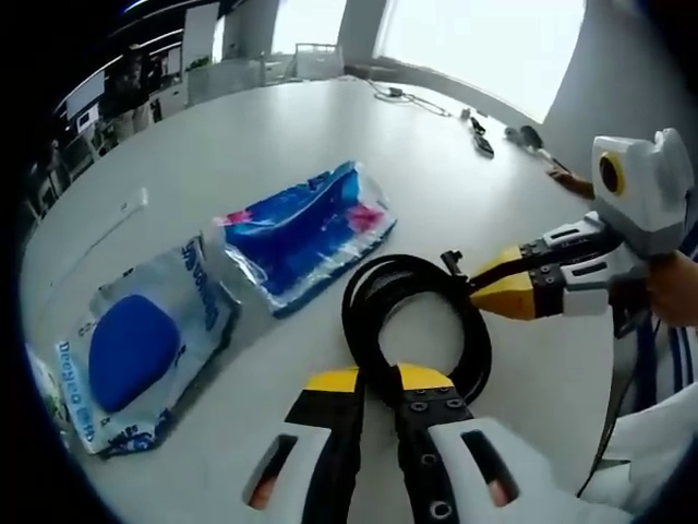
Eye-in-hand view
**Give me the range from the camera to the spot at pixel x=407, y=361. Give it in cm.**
The distance from the camera to the spot at pixel x=407, y=361 is 13.9 cm.

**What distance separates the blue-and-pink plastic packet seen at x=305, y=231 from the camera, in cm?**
Seen from the camera, the blue-and-pink plastic packet seen at x=305, y=231 lies at a depth of 16.9 cm.

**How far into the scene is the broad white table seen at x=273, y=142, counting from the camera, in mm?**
Along the camera's viewing axis, the broad white table seen at x=273, y=142 is 286 mm out.

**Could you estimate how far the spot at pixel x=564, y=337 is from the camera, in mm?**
The z-distance from the camera to the spot at pixel x=564, y=337 is 172 mm.

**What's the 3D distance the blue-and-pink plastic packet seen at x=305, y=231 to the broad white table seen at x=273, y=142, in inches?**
The segment joining the blue-and-pink plastic packet seen at x=305, y=231 and the broad white table seen at x=273, y=142 has a length of 8.8 in.

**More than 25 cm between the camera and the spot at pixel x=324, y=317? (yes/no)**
No

